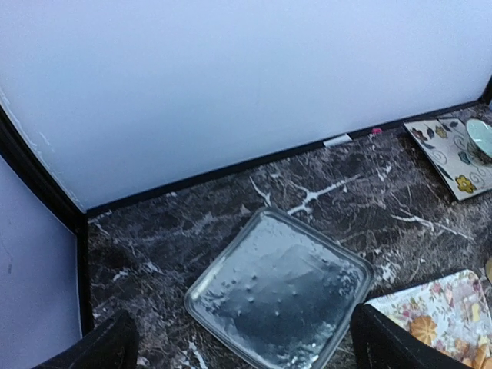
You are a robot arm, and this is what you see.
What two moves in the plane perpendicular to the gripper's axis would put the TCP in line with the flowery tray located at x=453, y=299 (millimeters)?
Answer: 297 millimeters right and 164 millimeters down
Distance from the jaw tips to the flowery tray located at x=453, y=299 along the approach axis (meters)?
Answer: 0.112 meters
